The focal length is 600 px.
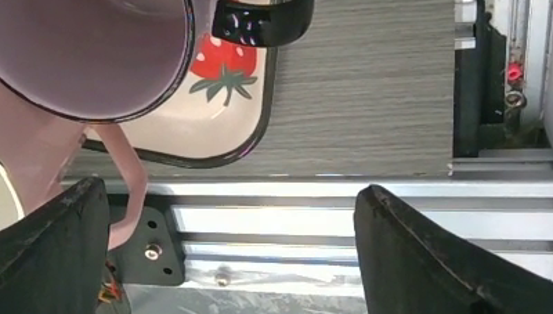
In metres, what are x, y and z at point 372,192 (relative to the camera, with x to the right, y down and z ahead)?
(0.021, 0.008, 0.136)

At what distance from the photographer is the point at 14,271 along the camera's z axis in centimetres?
8.8

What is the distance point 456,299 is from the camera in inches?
3.21

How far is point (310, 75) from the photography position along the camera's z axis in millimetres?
291

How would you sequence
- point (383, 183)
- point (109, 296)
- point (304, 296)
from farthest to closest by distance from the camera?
point (109, 296) > point (304, 296) > point (383, 183)

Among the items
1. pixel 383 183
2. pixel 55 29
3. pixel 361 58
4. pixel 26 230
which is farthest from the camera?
pixel 383 183

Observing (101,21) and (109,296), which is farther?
(109,296)

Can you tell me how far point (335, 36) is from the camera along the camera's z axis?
0.277 metres

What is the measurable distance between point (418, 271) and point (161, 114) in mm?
241

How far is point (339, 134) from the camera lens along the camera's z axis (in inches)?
12.19

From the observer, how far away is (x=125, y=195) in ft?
1.183

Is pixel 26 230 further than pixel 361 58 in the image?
No

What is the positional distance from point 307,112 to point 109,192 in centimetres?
13.9

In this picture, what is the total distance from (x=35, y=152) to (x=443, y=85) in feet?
0.598

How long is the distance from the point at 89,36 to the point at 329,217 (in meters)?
0.175

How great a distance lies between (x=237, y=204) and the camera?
1.152 feet

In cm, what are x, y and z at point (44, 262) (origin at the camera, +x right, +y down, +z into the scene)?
(-4.0, 1.8, 10.1)

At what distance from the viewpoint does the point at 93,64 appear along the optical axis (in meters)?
0.223

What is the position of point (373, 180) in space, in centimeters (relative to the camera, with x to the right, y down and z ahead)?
(5.1, 1.2, 32.3)

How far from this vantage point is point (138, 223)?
1.211ft

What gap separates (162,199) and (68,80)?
0.153 metres

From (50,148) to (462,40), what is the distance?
0.620ft
